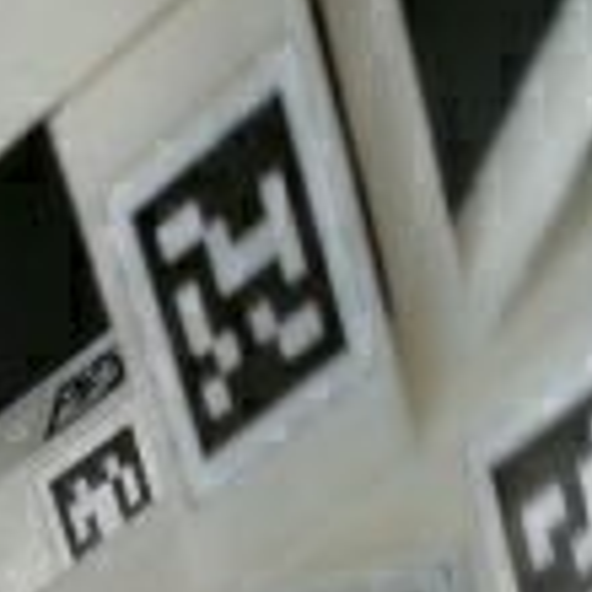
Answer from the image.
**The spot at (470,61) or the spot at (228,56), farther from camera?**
the spot at (470,61)

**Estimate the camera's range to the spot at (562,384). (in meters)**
approx. 0.115 meters

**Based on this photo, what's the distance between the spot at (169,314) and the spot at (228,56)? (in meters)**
approx. 0.020 meters

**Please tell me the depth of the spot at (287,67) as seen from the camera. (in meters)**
approx. 0.105 meters

